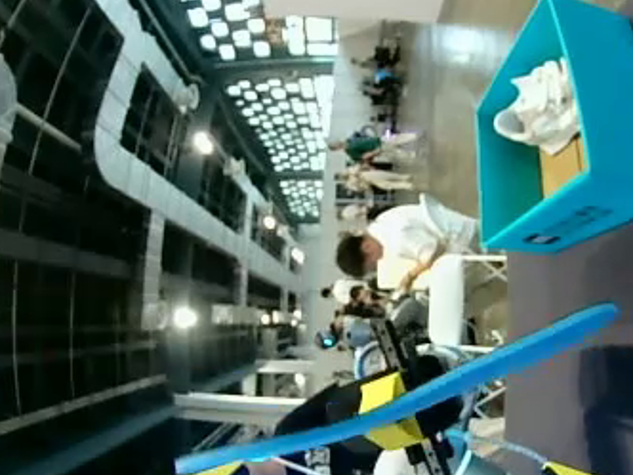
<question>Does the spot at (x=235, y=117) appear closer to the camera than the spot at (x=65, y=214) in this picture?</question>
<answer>No</answer>
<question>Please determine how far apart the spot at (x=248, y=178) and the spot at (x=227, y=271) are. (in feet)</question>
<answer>6</answer>
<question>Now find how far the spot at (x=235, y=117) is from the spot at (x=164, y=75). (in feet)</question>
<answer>7</answer>
